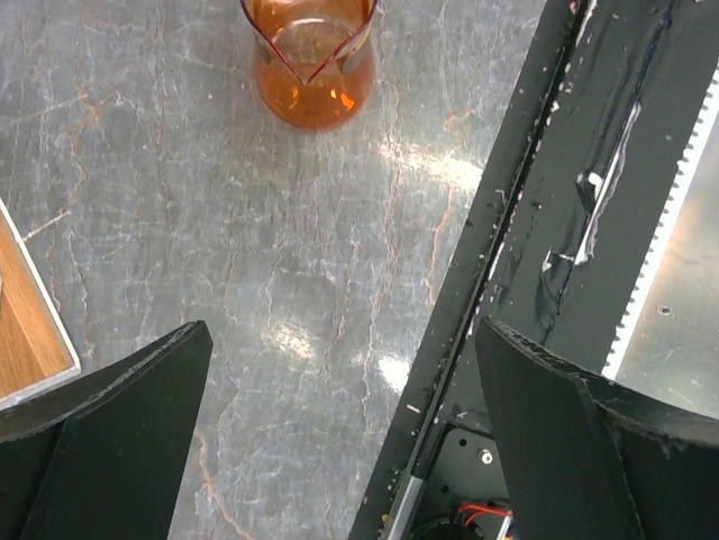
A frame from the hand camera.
> I'd like the distance from the camera to the spot at pixel [338, 27]. (in centimeters) Leave out the unit.
35.7
> How much farther away does the spot at pixel [682, 70] sit than the spot at pixel [649, 407] in centimeters? Leave out the unit.
30.2
> What's the camera depth reading for the spot at pixel [248, 420] in centimeters? Leave out the unit.
38.1
> Compute the depth of the spot at pixel [331, 397] in camera coordinates. (in centimeters) Leave out the unit.
38.5
> In this picture, how far from the camera is the spot at pixel [310, 512] in centimeters? Leave out the unit.
38.8
> Where along the depth axis is the spot at pixel [276, 125], counting from the camera in centimeters? Leave out the unit.
37.1
